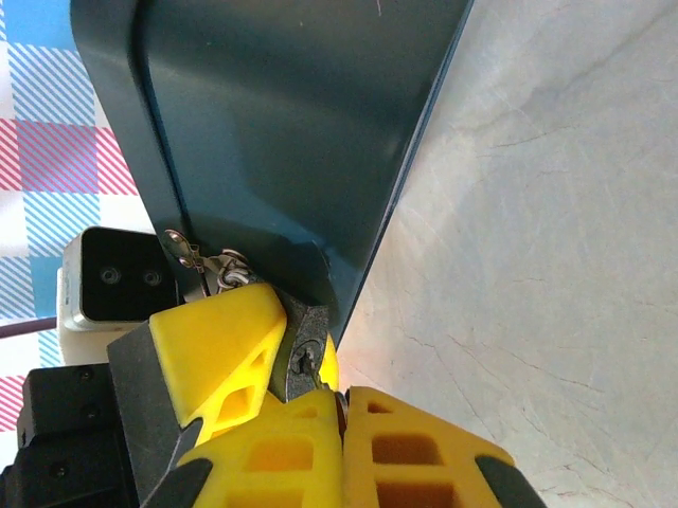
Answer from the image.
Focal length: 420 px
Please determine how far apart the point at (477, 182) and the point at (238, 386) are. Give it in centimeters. 14.6
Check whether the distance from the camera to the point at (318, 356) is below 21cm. yes
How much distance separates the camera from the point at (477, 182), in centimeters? 19.9
